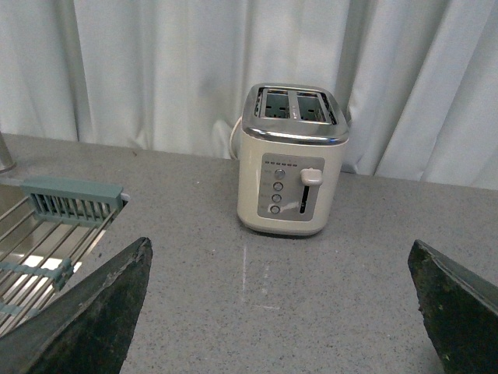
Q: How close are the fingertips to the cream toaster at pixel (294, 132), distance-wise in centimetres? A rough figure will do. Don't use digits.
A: Thirty-two centimetres
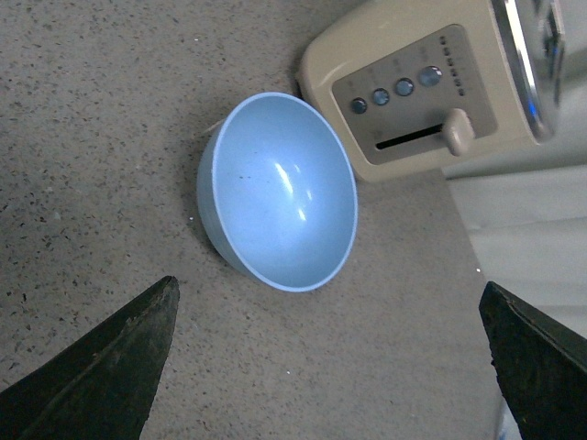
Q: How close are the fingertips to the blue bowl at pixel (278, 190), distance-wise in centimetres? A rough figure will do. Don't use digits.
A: Twenty-one centimetres
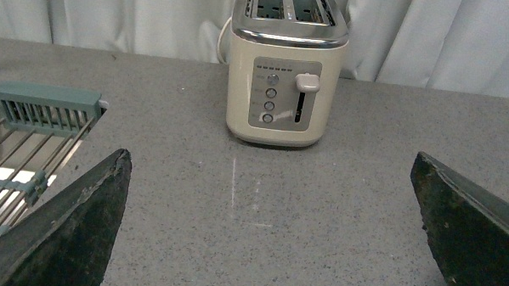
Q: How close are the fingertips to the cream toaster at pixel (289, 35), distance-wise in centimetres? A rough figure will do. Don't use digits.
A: Thirty-two centimetres
